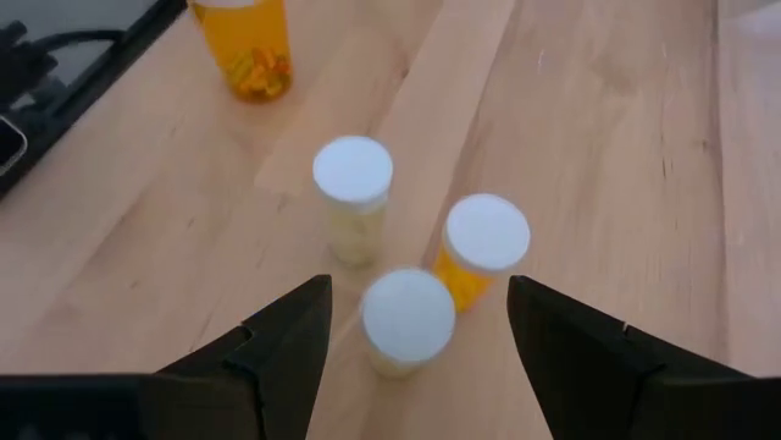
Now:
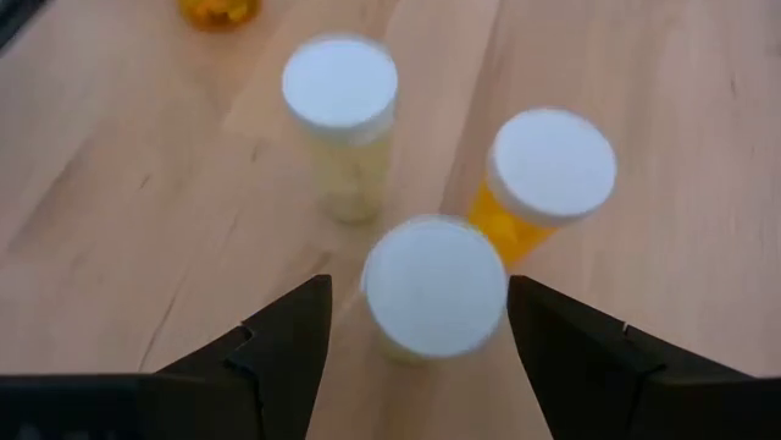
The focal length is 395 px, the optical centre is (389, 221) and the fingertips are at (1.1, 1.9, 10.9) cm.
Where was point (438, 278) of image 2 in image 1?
[412, 309]
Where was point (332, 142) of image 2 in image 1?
[344, 210]
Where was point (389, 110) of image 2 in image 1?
[385, 191]
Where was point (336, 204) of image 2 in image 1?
[343, 251]
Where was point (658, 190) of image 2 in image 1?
[592, 248]
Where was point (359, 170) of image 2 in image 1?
[362, 229]
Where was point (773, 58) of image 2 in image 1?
[695, 149]
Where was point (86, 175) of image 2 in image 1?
[143, 216]
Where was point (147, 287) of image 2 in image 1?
[188, 308]
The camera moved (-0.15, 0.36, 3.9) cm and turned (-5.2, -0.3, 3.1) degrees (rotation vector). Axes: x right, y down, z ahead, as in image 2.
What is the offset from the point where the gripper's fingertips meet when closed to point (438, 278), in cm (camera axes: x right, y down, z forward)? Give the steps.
In image 1: (412, 309)
Lens distortion: small
Without the rotation = (412, 309) rotated by (5.2, 0.3, -3.1) degrees = (417, 271)
Parallax in x = 417 - 438 = -21 px
Pixels from centre = 417 - 389 = 28 px
Depth = (focal length * move right - pixels from centre * move ahead) / parallax = (395 * (-0.15) - 28 * 3.9) / (-21) = (-59.25 - 109.2) / (-21) = -168.45 / (-21) = 8.0 cm
Right of the camera = (x - centre x) * depth / focal length = (438 - 389) * 8.0 / 395 = 1.0 cm
Down from the camera = (y - centre y) * depth / focal length = (278 - 221) * 8.0 / 395 = 1.2 cm
Offset = (right, down, depth) - fingertips = (1.0, 1.2, 8.0) - (1.1, 1.9, 10.9) = (-0.1, -0.7, -2.9) cm
Between the fingers? maybe
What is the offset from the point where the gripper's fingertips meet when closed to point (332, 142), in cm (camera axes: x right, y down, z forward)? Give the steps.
In image 1: (344, 210)
Lens distortion: small
Without the rotation = (344, 210) rotated by (5.2, 0.3, -3.1) degrees = (344, 176)
Parallax in y = 176 - 142 = 34 px
Pixels from centre = 176 - 221 = -45 px
Depth = (focal length * move down - pixels from centre * move ahead) / parallax = (395 * 0.36 - (-45) * 3.9) / 34 = (142.2 - (-175.5)) / 34 = 317.7 / 34 = 9.3 cm
Right of the camera = (x - centre x) * depth / focal length = (332 - 389) * 9.3 / 395 = -1.3 cm
Down from the camera = (y - centre y) * depth / focal length = (142 - 221) * 9.3 / 395 = -1.9 cm
Offset = (right, down, depth) - fingertips = (-1.3, -1.9, 9.3) - (1.1, 1.9, 10.9) = (-2.4, -3.8, -1.6) cm
Between the fingers? no
